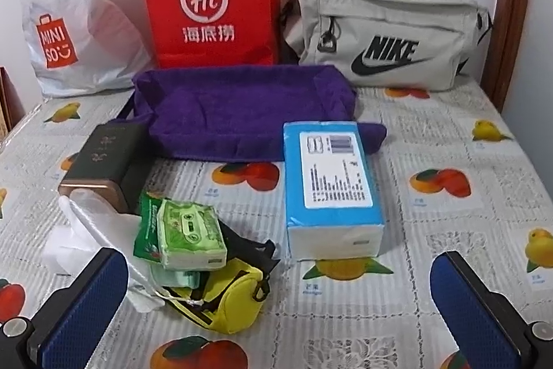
Prompt: If you wanted to hide one of these under the other, which would go underneath, the blue tissue pack located at (330,186) or the grey Nike bag located at (387,35)?
A) the grey Nike bag B) the blue tissue pack
Response: B)

Prompt: In a Cartesian frame with y pointing up over the image, would subtracting the y of the blue tissue pack located at (330,186) from the y of the yellow pouch located at (227,296) give a negative or positive number?
A) positive B) negative
Response: B)

Prompt: Sliding the grey Nike bag located at (387,35) straight sideways out of the frame, which way is the shorter trip, right or left?
A) right B) left
Response: A)

Prompt: Explaining to a person looking back at the camera: is the yellow pouch located at (227,296) on their left or right relative to the blue tissue pack located at (330,186)?
A) right B) left
Response: A)

Prompt: Suppose the white Miniso bag located at (72,15) gets nudged to the right in the picture; would it end up more centred?
A) yes B) no
Response: A)

